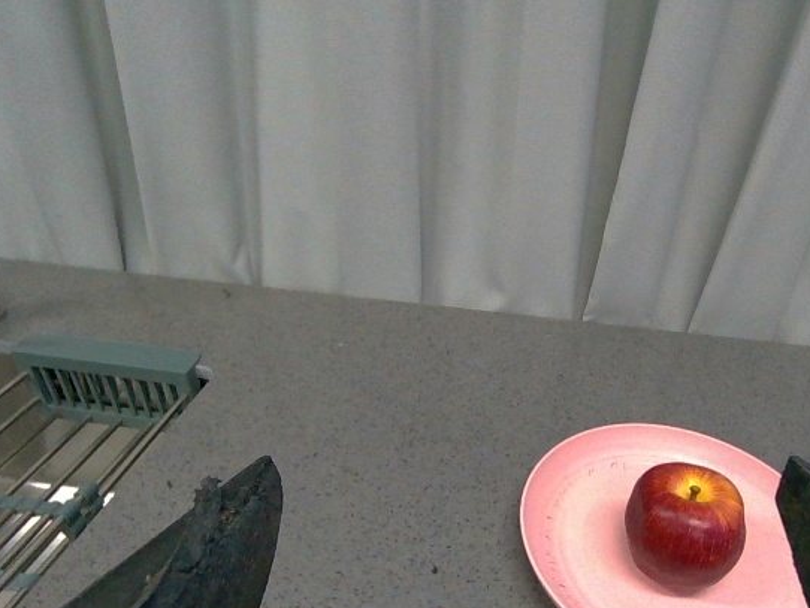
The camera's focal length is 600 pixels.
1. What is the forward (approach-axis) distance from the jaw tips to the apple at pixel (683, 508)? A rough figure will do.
That'd be 0.20 meters.
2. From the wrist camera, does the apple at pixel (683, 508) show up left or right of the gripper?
Right.
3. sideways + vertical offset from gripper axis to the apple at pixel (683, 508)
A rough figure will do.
You'd move 0.13 meters right and 0.20 meters down.
